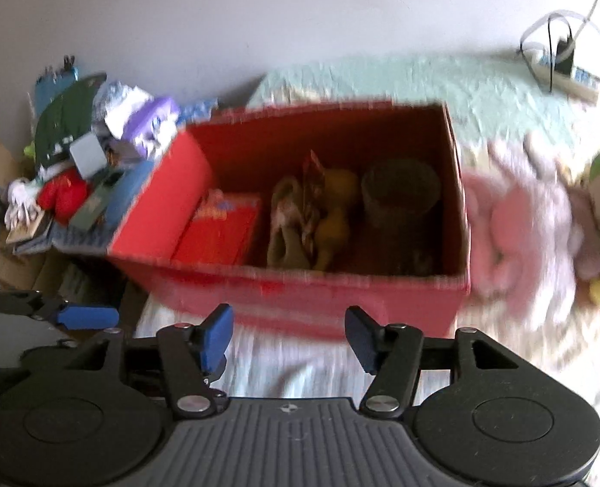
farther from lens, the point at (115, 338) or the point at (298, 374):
point at (298, 374)
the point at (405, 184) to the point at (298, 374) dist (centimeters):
21
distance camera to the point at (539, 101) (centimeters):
39
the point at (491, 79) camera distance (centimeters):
45
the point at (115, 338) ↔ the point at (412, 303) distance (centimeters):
17
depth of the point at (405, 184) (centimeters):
29
